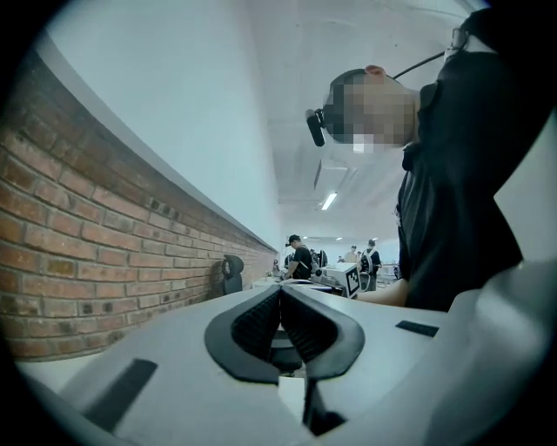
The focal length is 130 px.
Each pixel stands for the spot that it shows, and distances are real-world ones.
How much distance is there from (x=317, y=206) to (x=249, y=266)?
3.412 m

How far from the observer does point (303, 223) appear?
5.322 m

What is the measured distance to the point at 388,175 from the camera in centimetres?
270.6

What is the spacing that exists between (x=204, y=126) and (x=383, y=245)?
6732mm

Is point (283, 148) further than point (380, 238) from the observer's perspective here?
No

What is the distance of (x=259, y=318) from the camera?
0.076 meters

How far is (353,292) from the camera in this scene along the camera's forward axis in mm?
238

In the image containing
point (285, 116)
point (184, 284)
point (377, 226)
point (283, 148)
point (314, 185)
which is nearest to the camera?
point (184, 284)

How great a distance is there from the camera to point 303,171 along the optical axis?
2976mm

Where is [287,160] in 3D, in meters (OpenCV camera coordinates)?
(0.188, -1.298, 2.673)

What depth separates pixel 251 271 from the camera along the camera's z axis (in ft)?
6.271

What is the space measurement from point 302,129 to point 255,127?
1.044 m

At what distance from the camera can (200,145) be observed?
19.65 inches

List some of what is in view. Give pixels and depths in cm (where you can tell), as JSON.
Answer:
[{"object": "black chair", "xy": [232, 271], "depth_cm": 83.9}, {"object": "brick wall", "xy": [78, 253]}]

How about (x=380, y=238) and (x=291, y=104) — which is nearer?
(x=291, y=104)

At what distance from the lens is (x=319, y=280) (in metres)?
0.272

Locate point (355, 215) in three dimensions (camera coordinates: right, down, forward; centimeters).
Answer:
(312.0, -21.7, 490.0)

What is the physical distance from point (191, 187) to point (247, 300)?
614 mm
